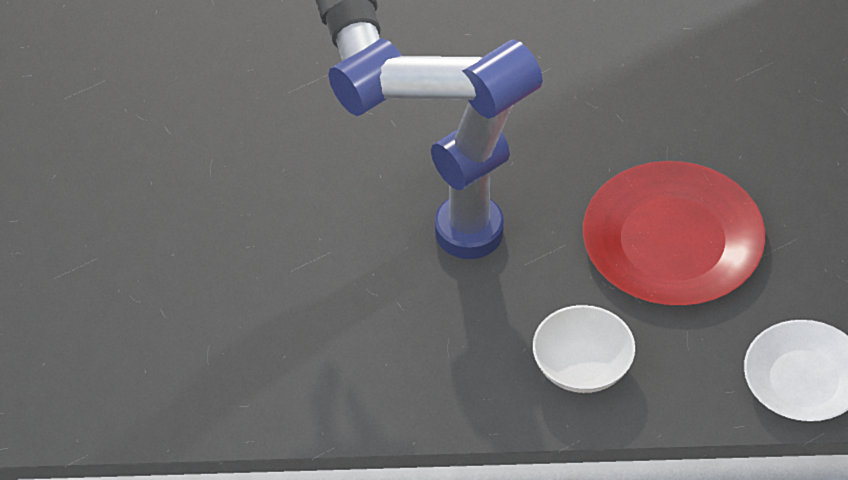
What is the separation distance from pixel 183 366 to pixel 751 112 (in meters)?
0.910

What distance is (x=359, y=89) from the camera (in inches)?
146.64

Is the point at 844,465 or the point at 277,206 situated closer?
the point at 277,206

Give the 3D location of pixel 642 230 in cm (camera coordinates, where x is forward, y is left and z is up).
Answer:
(405.3, -30.4, 1.3)

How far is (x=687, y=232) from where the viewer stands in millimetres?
4051

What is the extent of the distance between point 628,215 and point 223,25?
68.4 cm

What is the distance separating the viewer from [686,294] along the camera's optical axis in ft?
13.034

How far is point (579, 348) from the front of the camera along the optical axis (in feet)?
12.896

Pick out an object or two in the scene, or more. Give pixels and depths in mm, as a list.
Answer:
- plate (673, 233): 4050 mm

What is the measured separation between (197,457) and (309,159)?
522 millimetres

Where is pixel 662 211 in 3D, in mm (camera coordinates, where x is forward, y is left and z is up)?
(4073, -334, 40)

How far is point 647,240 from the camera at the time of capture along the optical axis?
4.042 metres

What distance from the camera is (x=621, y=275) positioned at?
3.993 metres

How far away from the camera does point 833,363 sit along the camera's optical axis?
3.914 m

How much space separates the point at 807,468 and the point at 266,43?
113.5cm

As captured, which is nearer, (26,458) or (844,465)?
(26,458)

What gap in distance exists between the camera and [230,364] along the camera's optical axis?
3.922 meters
